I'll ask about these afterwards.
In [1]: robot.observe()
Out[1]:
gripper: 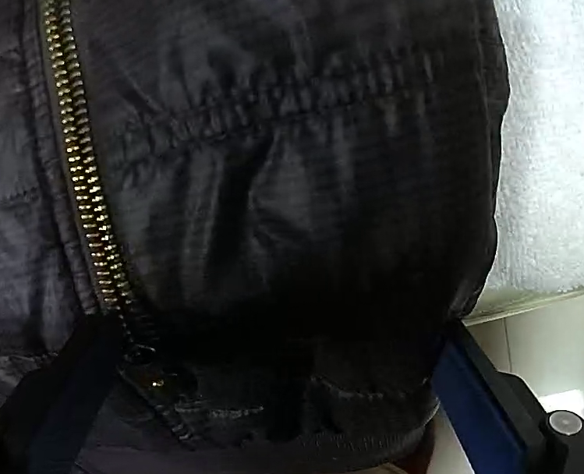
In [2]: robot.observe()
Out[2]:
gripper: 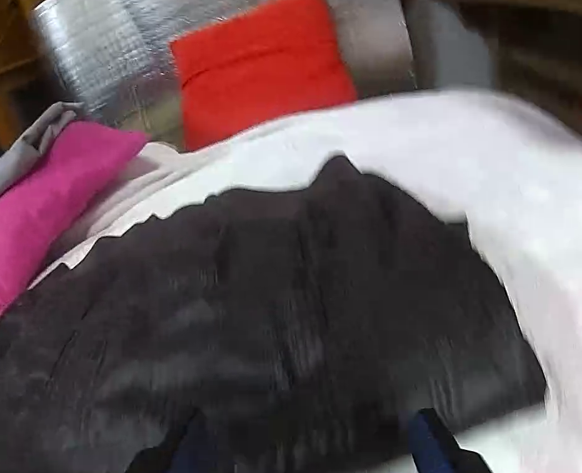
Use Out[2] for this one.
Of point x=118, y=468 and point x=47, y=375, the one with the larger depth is point x=47, y=375.
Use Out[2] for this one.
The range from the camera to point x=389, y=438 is fifteen centimetres.
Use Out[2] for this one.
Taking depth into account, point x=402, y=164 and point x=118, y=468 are forty centimetres apart.
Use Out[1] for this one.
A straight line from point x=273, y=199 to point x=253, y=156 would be one centimetre long.
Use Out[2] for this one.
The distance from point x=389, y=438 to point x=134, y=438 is thirteen centimetres.
